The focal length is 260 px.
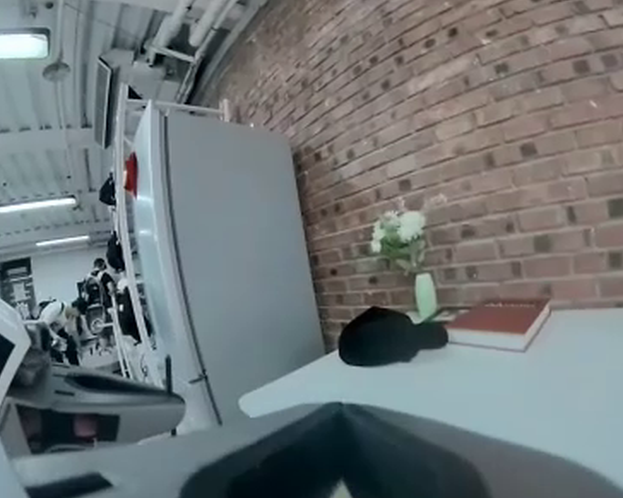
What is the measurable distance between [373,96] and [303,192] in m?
0.476

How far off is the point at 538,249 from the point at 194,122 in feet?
3.474

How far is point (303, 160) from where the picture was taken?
110.9 cm

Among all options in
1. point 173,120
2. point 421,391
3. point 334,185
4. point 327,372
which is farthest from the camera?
point 334,185

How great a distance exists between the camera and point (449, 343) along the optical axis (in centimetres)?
44.8

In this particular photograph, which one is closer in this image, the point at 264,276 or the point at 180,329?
the point at 180,329

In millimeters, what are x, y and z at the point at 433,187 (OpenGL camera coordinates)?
(350, 187, -700)

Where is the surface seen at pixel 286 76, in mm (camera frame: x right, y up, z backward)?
(-134, 827, -1156)

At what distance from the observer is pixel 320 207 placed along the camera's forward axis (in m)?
1.052

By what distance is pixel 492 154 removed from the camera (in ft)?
1.868

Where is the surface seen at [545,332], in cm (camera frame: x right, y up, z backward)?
(45.4, -15.4, -36.9)

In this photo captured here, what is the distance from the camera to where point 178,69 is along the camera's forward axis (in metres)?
1.764

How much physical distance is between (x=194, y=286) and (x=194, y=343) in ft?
0.533

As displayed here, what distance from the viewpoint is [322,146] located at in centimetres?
102.0

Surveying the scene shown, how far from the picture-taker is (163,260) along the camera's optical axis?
682 mm

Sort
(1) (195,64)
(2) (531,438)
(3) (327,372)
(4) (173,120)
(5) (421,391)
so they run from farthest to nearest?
(1) (195,64)
(4) (173,120)
(3) (327,372)
(5) (421,391)
(2) (531,438)

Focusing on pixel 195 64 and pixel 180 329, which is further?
pixel 195 64

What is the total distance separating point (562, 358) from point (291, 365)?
2.686 feet

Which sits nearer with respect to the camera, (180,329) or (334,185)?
(180,329)

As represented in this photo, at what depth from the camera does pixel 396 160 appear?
0.784 m

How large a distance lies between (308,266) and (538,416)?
88.7 cm

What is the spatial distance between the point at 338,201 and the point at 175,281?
61.9 cm

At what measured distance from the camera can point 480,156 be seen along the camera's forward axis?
1.944ft
